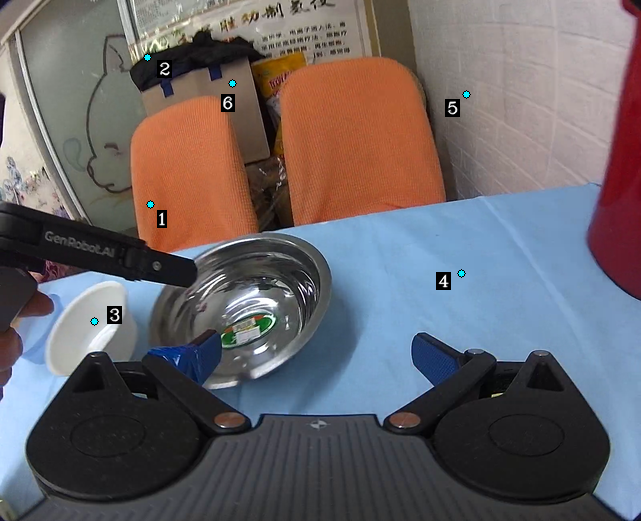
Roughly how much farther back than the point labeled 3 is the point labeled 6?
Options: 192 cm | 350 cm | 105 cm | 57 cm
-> 57 cm
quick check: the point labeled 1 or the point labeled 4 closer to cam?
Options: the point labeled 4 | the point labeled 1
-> the point labeled 4
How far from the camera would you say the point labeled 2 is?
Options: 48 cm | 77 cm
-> 77 cm
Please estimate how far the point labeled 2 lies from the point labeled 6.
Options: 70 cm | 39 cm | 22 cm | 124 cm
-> 39 cm
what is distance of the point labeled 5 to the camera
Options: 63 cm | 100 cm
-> 63 cm
